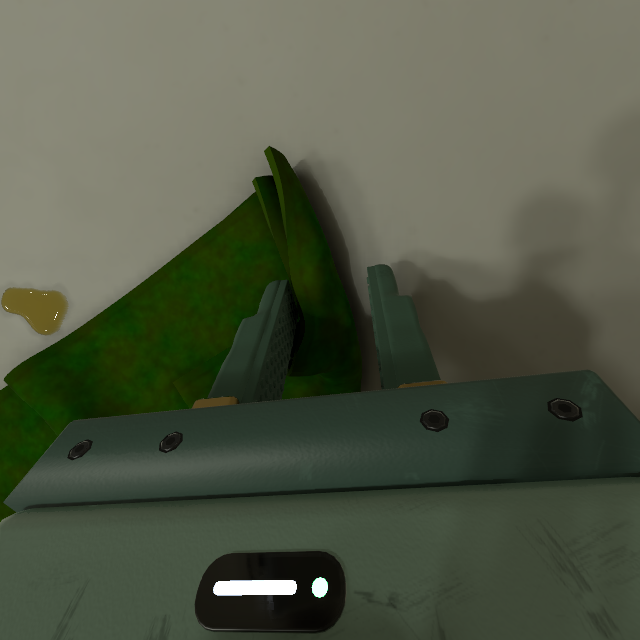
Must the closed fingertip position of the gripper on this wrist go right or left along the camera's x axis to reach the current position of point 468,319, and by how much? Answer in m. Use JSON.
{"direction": "right", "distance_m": 0.073}

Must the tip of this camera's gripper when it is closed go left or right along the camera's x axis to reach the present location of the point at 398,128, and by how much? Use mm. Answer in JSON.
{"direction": "right", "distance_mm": 34}

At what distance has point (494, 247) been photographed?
0.556ft

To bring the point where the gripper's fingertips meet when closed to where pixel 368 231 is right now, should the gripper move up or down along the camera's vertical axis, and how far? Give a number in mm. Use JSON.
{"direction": "up", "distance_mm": 32}

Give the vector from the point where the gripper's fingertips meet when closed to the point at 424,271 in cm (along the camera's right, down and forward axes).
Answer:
(4.9, -1.2, 1.8)

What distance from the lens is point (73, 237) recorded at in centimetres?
16.5

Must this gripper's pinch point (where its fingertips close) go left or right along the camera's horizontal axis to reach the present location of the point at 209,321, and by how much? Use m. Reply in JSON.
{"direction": "left", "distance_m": 0.061}

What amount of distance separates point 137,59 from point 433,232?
16.7cm

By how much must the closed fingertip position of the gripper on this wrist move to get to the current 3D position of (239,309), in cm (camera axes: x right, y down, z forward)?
(-4.5, 0.8, 1.4)

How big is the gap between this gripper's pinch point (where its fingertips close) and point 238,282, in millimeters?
48

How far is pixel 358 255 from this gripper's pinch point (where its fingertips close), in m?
0.030

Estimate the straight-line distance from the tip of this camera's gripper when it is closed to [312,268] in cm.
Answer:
1.5

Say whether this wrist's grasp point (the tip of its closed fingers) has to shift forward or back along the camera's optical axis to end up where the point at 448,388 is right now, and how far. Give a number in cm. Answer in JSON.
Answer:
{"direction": "back", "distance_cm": 8.9}

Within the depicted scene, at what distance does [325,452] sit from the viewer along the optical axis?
56mm

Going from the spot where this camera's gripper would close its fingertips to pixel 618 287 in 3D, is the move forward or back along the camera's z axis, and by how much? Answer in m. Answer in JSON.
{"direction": "forward", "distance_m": 0.021}

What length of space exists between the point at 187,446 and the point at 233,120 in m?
0.158

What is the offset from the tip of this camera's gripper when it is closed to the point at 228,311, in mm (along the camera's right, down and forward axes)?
(-51, 9, 14)

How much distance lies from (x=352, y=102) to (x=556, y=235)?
12.3cm

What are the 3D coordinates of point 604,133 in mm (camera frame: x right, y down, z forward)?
(143, -94, 166)

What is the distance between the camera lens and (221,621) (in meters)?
0.039
